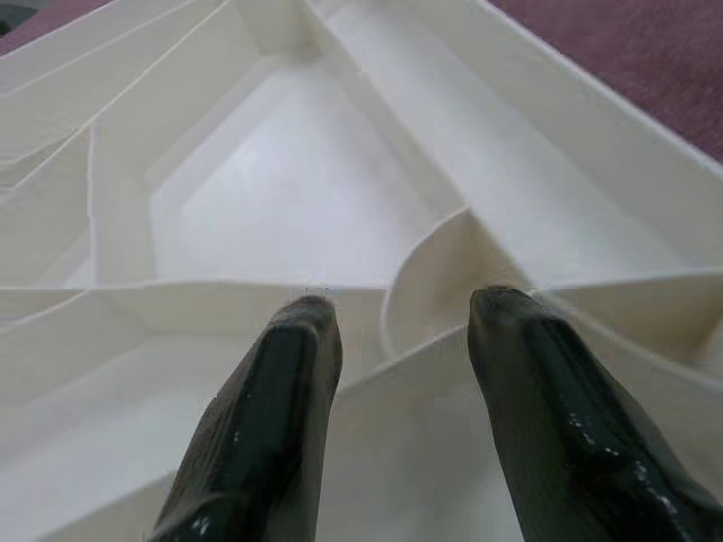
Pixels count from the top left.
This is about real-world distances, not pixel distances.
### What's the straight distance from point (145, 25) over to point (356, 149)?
approximately 16.7 centimeters

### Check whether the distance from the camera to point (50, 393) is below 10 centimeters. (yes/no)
no

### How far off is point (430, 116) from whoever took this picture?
approximately 17.2 centimeters

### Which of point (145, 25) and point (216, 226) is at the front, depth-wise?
point (216, 226)

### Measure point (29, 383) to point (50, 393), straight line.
approximately 0.7 centimeters

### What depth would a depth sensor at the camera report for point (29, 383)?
approximately 16.0 centimeters

